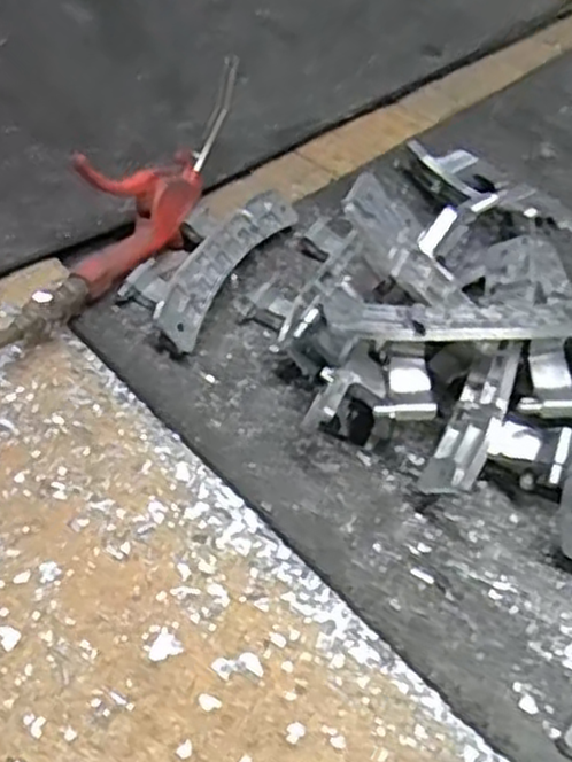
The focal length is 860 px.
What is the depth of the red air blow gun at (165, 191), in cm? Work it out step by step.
Endpoints: (237, 57), (91, 298)
Actual size ≈ 18.7 cm
Apparent size = √((237 - 91)² + (298 - 57)²) = 282 px
Depth = focal length × actual size / apparent size = 860 × 18.7 / 282 = 57.0 cm
